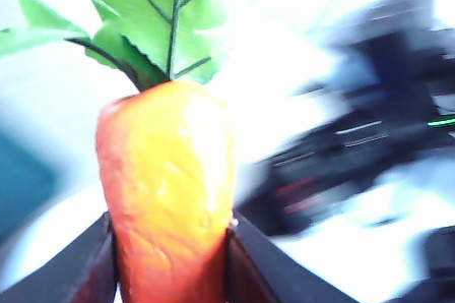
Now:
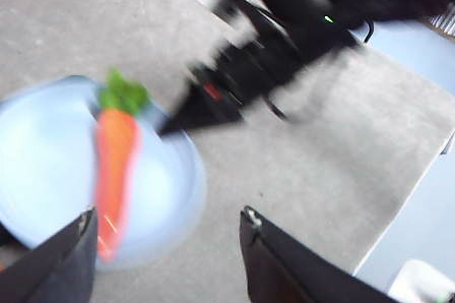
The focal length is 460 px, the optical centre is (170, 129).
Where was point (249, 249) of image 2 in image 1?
on the gripper
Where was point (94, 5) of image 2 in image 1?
out of view
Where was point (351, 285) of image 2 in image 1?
on the gripper
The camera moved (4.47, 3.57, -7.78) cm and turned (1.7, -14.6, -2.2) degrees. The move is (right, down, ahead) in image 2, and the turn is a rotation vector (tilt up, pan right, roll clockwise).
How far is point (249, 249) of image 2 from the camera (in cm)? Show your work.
Match in image 1: it moves with the camera, so can't triangulate
Depth ≈ 10.7 cm
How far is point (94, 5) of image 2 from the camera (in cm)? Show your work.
Match in image 1: out of view, so can't triangulate
Depth ≈ 78.0 cm
